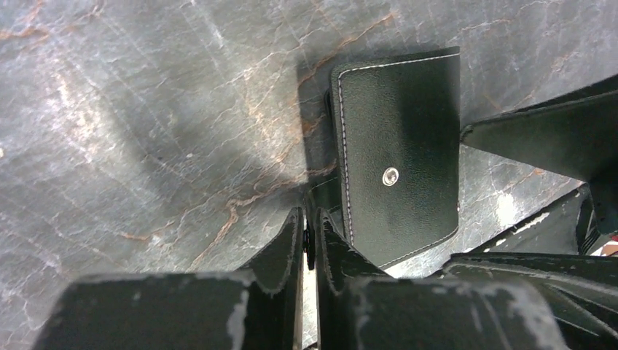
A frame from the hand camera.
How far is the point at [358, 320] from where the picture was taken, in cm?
3.1 cm
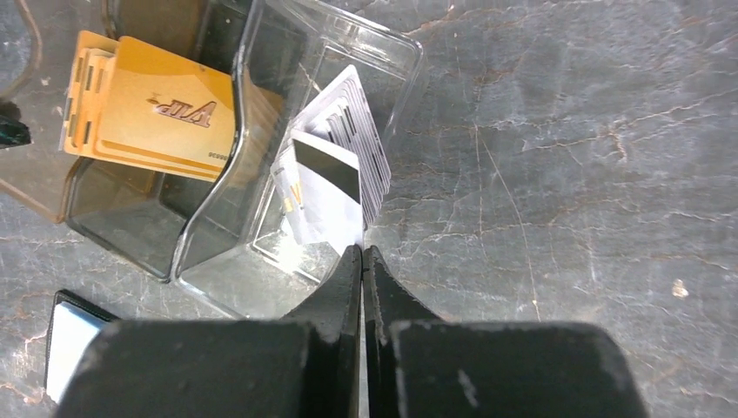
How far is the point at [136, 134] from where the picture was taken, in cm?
20.0 cm
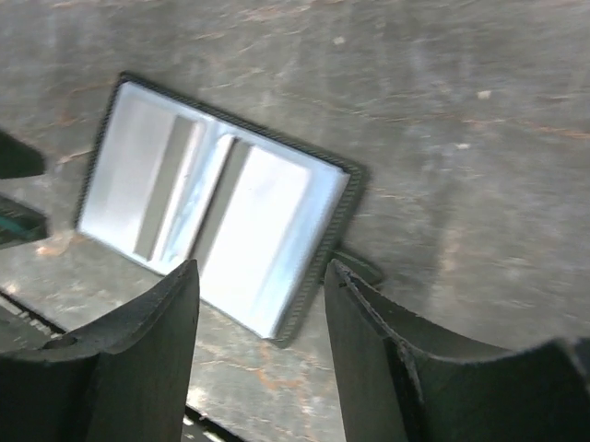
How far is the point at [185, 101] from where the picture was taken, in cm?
21.9 cm
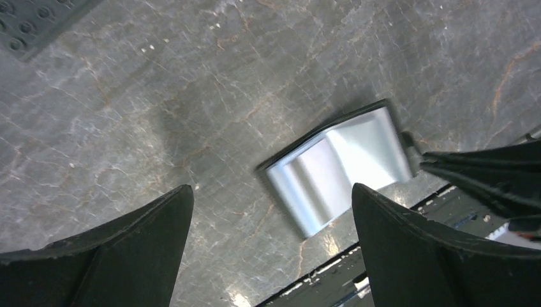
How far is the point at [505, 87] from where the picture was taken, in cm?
37.2 cm
